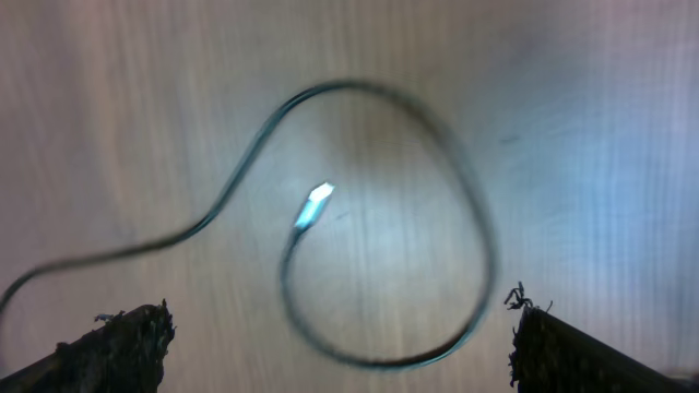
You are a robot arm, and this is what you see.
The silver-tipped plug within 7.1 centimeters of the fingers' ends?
no
